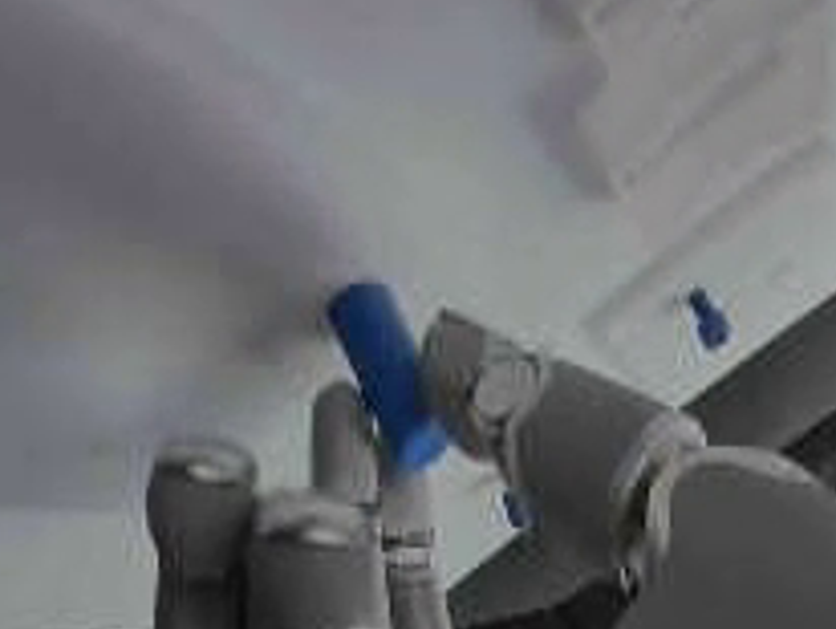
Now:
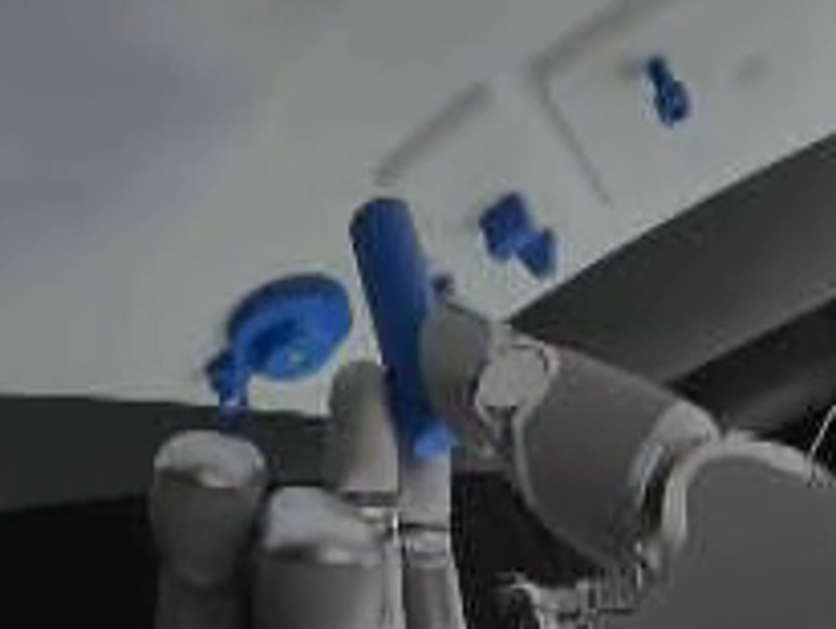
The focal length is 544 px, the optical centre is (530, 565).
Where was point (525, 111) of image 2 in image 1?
[581, 355]
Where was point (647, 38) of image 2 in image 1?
[687, 275]
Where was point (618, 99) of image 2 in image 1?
[664, 328]
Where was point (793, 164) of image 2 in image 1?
[815, 317]
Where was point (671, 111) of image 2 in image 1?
[714, 338]
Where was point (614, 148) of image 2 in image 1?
[658, 360]
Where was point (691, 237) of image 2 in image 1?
[726, 398]
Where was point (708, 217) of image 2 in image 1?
[740, 379]
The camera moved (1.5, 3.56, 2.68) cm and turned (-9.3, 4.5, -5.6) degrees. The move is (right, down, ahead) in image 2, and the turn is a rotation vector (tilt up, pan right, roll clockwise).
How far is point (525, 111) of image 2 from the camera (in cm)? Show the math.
Same point in image 1: (581, 355)
Lens distortion: too large to triangulate
Depth by eye: about 18.2 cm
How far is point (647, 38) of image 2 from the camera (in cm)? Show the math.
Same point in image 1: (687, 275)
Lens distortion: too large to triangulate
Depth by eye: about 15.9 cm
